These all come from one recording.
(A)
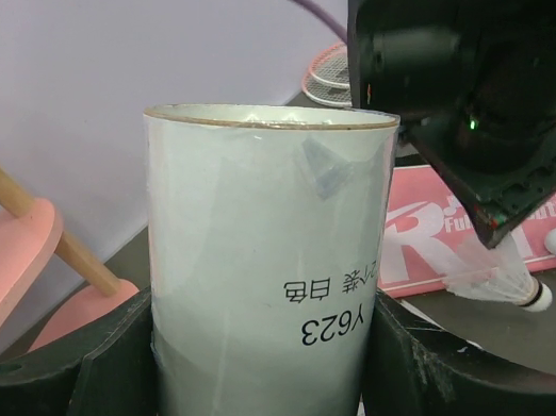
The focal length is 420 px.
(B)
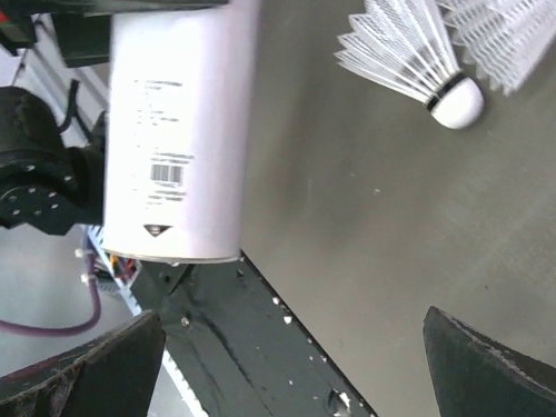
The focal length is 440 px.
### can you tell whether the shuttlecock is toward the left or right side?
right

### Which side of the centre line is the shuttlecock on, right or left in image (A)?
right

